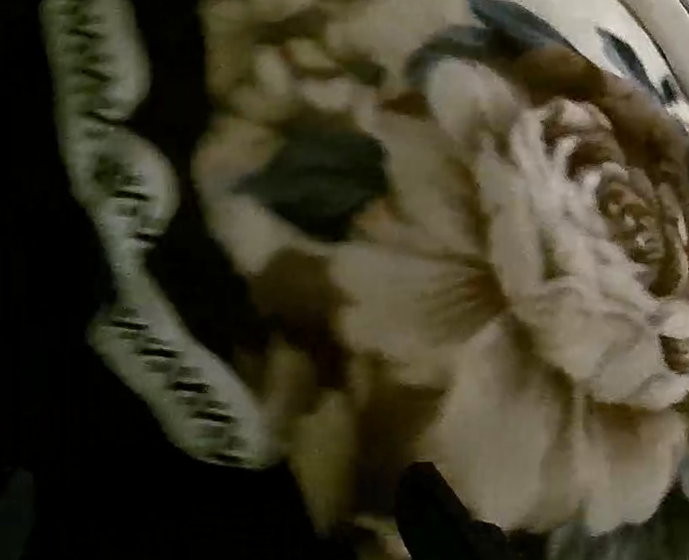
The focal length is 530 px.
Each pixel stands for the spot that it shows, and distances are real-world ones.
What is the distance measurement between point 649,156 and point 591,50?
0.233 feet

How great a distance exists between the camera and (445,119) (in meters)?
0.25

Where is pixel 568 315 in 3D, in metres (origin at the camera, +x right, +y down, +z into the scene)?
(0.112, 0.015, 0.248)

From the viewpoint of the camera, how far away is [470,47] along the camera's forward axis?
0.26 meters

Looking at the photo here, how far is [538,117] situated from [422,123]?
69 millimetres

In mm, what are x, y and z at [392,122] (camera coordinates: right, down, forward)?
(25, -75, 248)

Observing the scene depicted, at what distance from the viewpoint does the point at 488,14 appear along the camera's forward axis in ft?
0.89

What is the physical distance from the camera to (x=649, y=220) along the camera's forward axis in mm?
267

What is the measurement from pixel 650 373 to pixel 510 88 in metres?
0.17

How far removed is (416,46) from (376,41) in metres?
0.02

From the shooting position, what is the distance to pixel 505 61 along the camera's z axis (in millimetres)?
268

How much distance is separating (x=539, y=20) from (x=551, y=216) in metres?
0.12

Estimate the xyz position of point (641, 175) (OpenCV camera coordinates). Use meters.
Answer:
(0.174, -0.062, 0.271)

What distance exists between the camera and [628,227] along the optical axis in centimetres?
26.4

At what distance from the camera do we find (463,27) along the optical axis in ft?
0.87

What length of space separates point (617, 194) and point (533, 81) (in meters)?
0.07

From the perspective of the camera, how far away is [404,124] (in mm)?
250

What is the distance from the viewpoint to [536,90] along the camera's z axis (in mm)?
268
